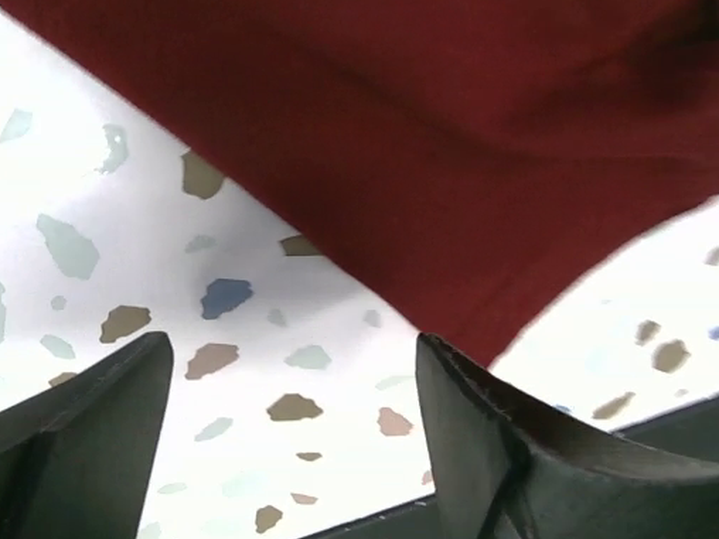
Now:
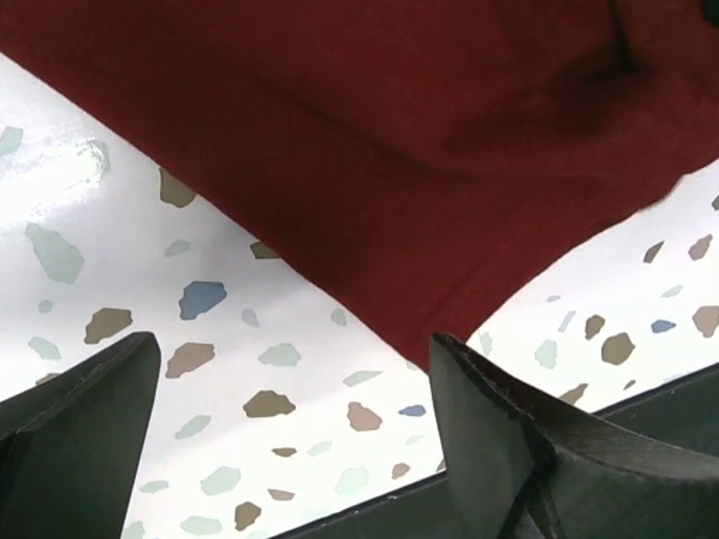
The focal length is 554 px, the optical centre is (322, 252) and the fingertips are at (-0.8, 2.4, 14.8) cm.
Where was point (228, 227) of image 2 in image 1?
[257, 220]
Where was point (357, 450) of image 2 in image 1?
[385, 456]
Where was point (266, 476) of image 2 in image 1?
[288, 480]
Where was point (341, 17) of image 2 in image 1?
out of view
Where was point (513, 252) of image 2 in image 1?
[569, 249]
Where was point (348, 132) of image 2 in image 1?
[397, 109]
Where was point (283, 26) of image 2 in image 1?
out of view
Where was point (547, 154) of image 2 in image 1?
[624, 131]
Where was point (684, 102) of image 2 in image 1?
out of view
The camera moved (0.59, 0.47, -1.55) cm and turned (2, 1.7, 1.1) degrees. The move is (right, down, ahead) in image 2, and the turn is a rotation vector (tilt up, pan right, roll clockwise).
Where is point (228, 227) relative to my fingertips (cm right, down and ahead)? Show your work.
Same point in image 1: (257, 220)
Lens distortion: small
Corrected for the turn = (257, 220) rotated by (-2, -1.7, -1.1) degrees = (240, 241)
Disparity in y = 241 − 227 = 14 px
Pixels from centre = 241 − 252 = -11 px
Depth = (focal length × move down − pixels from centre × move ahead) / disparity = (554 × 0.47 − (-11) × (-1.55)) / 14 = (260.38 − 17.05) / 14 = 243.33 / 14 = 17.4 cm
Right of the camera = (x − centre x) × depth / focal length = (228 − 322) × 17.4 / 554 = -3.0 cm
Down from the camera = (y − centre y) × depth / focal length = (227 − 252) × 17.4 / 554 = -0.8 cm
From the fingertips = (right, down, depth) − fingertips = (-3.0, -0.8, 17.4) − (-0.8, 2.4, 14.8) = (-2.2, -3.2, 2.6) cm
Would the fingertips close on that exact spot? no
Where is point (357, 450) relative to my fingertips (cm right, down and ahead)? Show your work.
Same point in image 1: (385, 456)
Lens distortion: small
Corrected for the turn = (385, 456) rotated by (-2, -1.7, -1.1) degrees = (373, 476)
Disparity in y = 476 − 450 = 26 px
Pixels from centre = 476 − 252 = 224 px
Depth = (focal length × move down − pixels from centre × move ahead) / disparity = (554 × 0.47 − 224 × (-1.55)) / 26 = (260.38 − (-347.2)) / 26 = 607.58 / 26 = 23.4 cm
Right of the camera = (x − centre x) × depth / focal length = (357 − 322) × 23.4 / 554 = 1.5 cm
Down from the camera = (y − centre y) × depth / focal length = (450 − 252) × 23.4 / 554 = 8.4 cm
From the fingertips = (right, down, depth) − fingertips = (1.5, 8.4, 23.4) − (-0.8, 2.4, 14.8) = (2.3, 6.0, 8.6) cm
Would the fingertips close on that exact spot? no
